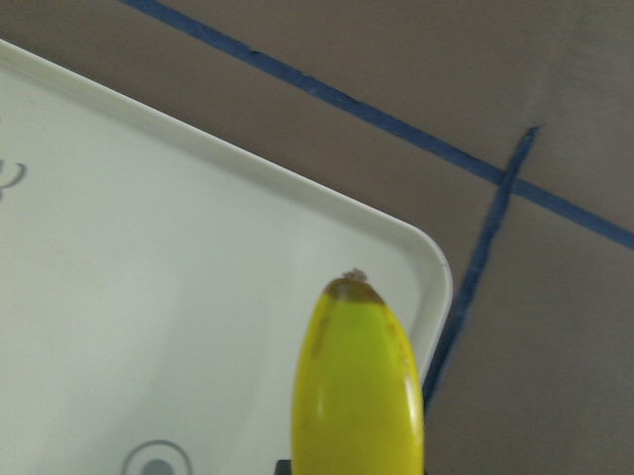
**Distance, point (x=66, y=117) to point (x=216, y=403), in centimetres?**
17.4 cm

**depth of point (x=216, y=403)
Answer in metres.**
0.242 m

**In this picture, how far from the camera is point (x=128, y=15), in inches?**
10.3 in

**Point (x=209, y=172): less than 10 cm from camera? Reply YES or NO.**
NO

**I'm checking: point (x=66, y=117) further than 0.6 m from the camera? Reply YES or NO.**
NO

